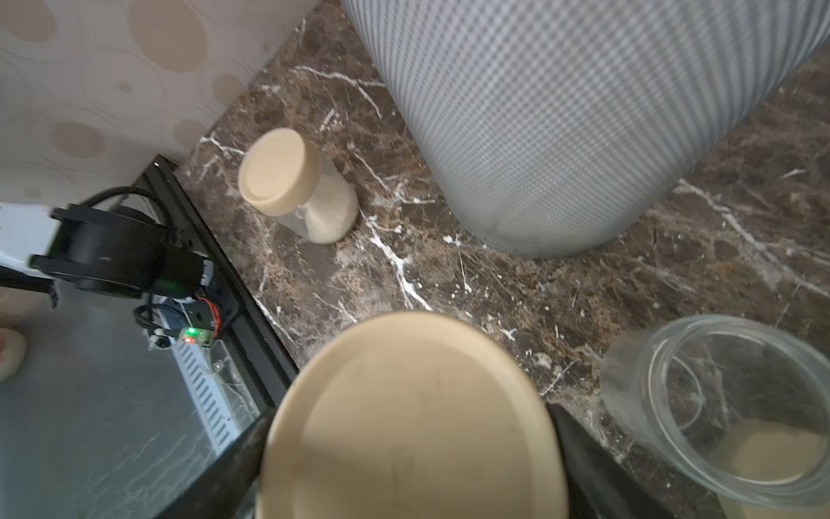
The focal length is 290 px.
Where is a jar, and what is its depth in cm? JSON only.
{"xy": [292, 184], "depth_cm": 26.9}
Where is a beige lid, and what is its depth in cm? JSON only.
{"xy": [413, 427], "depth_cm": 7.6}
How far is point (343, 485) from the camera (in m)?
0.072
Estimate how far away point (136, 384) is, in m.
0.404
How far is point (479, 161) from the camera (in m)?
0.168
